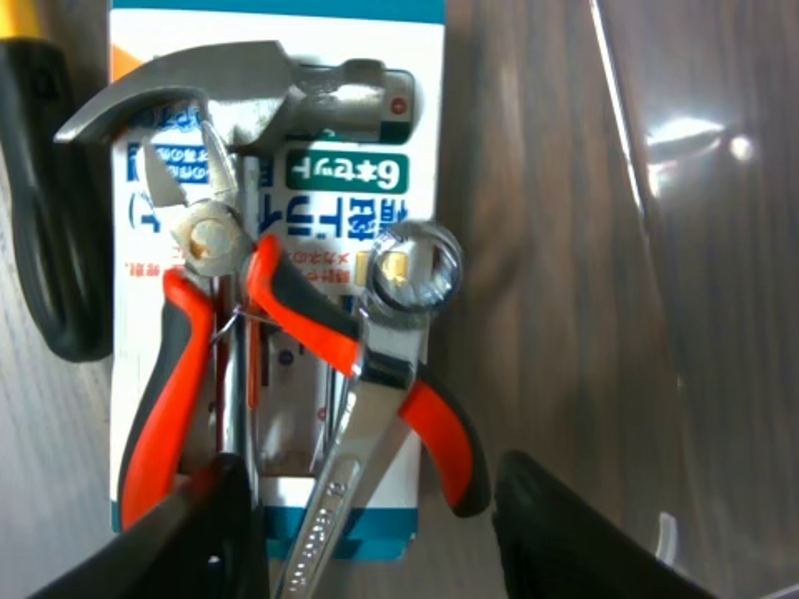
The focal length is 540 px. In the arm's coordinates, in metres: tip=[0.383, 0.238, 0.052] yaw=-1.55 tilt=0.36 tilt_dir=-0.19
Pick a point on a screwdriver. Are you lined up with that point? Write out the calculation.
Screwdriver: pixel (62, 222)
Where the gripper would land: (354, 452)
Gap right in the image ≈ -0.069 m
Gap up in the image ≈ 0.049 m
Image right, in the arm's axes = (cos(yaw), sin(yaw)) = (cos(-1.55), sin(-1.55)) = (0.021, -1.000)
Image up, in the arm's axes = (-sin(yaw), cos(yaw)) = (1.000, 0.021)
Move = gap right * image right + gap up * image up = -0.069 * (0.021, -1.000) + 0.049 * (1.000, 0.021) = (0.048, 0.070) m
New position = tip + move = (0.383, 0.238) + (0.048, 0.070) = (0.431, 0.308) m
Distance to move = sqrt(0.048^2 + 0.070^2) = 0.085 m
Lined up (within 0.02 m)? 0.085 >= 0.02, so no
